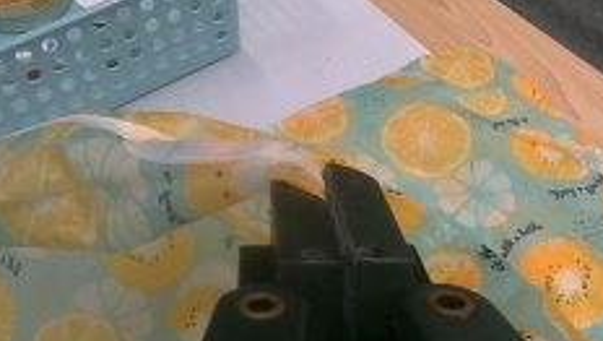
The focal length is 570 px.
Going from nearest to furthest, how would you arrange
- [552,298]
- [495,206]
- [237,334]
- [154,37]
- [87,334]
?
[237,334] → [87,334] → [552,298] → [495,206] → [154,37]

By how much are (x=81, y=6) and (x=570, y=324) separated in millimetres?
388

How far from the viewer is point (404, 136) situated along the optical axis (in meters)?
0.341

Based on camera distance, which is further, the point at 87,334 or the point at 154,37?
the point at 154,37

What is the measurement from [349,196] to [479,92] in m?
0.281

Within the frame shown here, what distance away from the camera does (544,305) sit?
0.280 metres

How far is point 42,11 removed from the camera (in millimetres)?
405

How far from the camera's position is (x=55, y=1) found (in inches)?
16.11

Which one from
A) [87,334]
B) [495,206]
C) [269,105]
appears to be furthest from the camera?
[269,105]

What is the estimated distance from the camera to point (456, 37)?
1.408 ft

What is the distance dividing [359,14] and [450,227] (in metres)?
0.187

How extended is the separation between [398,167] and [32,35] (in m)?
0.213

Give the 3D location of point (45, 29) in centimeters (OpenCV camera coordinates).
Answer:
(-13.6, -7.4, 29.2)

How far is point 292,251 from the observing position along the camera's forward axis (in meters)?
0.084

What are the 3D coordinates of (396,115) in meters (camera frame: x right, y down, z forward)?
(0.057, -0.033, 0.349)

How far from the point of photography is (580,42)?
134.6 cm

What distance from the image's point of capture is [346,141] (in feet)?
1.118

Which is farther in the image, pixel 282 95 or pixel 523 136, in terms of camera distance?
pixel 282 95

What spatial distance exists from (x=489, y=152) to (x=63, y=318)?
0.800 ft

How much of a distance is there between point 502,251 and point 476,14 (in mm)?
222

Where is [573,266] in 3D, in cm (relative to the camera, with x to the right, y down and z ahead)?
(13.7, 4.9, 29.1)

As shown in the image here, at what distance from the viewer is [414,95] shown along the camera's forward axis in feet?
1.173

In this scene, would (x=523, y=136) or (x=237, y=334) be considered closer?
(x=237, y=334)
